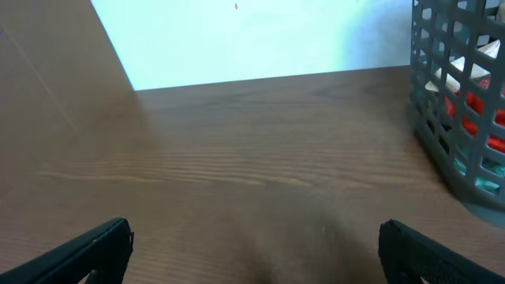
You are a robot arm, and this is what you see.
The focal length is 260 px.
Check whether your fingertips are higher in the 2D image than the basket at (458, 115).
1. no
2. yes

1. no

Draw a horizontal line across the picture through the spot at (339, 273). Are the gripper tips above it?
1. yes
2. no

1. yes

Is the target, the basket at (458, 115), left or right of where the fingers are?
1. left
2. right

2. right

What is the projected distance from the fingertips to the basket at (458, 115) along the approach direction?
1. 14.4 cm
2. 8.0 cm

1. 14.4 cm

